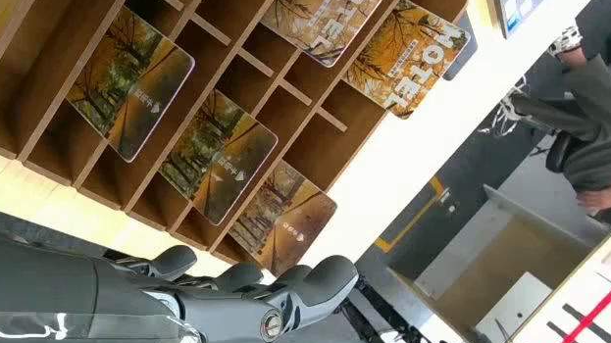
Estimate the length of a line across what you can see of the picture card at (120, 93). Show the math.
True span ≈ 5.2 cm
Endpoints: (97, 130), (160, 33)
Span in the image = √((160 - 97)² + (130 - 33)²) = 116 px
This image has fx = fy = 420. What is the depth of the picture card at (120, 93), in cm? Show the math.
Depth = focal length · true span / span in the image = 420 · 5.2 / 116 = 18.8 cm
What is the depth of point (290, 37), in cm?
19.7
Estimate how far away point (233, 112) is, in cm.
20.6
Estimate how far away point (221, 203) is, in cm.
20.3
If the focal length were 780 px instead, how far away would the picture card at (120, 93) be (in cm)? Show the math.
Depth = focal length · true span / span in the image = 780 · 5.2 / 116 = 35.0 cm
